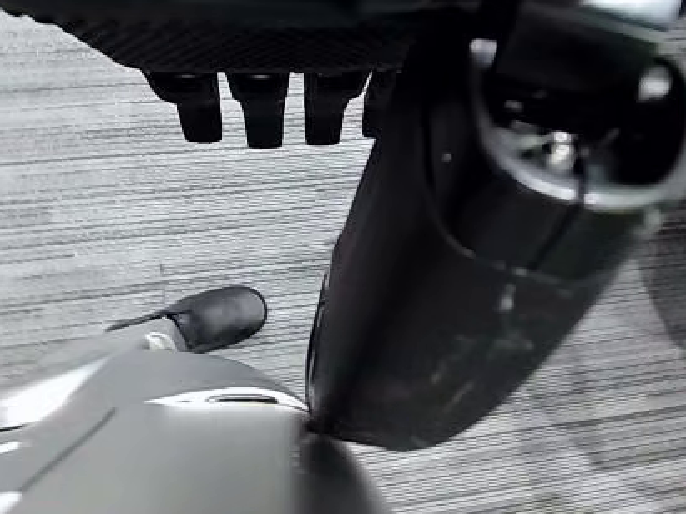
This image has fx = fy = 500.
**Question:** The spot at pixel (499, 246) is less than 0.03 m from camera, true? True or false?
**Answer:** false

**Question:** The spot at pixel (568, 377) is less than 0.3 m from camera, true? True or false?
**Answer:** false

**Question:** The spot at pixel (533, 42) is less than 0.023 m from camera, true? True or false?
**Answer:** false

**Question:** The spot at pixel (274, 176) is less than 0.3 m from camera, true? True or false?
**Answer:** false

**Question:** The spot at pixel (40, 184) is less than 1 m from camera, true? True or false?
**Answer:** true

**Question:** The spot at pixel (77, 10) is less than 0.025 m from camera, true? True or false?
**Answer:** false

